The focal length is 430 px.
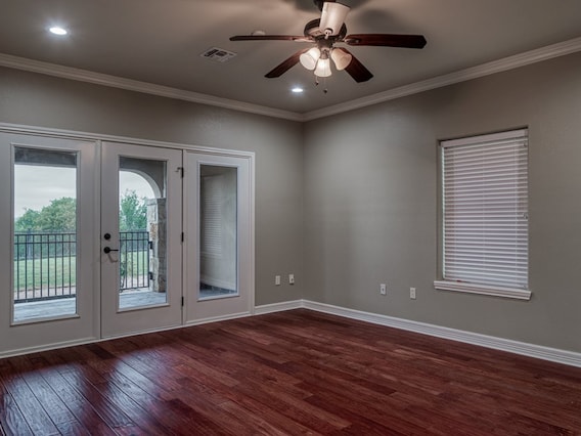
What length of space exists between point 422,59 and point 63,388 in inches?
165

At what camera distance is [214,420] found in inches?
108

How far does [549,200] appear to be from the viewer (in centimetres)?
392

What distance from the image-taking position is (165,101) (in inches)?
197

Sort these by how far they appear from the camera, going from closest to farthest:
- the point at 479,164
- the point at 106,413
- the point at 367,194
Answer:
1. the point at 106,413
2. the point at 479,164
3. the point at 367,194

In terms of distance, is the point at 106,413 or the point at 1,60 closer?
the point at 106,413

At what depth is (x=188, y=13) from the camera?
126 inches

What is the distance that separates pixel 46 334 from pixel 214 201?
232 centimetres

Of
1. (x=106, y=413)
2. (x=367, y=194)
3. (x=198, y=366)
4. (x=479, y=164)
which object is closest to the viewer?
(x=106, y=413)

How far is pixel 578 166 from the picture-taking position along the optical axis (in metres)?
3.77

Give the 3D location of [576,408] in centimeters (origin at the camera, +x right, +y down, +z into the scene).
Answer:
(192, 128, 293)

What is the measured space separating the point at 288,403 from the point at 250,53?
117 inches

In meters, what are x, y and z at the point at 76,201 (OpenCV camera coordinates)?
(-2.18, -0.17, 4.38)

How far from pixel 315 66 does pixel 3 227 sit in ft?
10.5

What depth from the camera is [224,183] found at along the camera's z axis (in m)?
5.52

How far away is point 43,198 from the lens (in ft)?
13.8

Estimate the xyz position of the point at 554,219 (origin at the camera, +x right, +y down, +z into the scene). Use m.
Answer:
(2.36, 0.01, 3.89)

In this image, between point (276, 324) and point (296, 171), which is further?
point (296, 171)

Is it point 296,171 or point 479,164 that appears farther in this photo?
point 296,171

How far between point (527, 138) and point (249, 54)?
273cm

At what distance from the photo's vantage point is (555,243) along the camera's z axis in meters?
3.88

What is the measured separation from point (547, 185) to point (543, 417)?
6.76 ft

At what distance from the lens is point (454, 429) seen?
2633mm
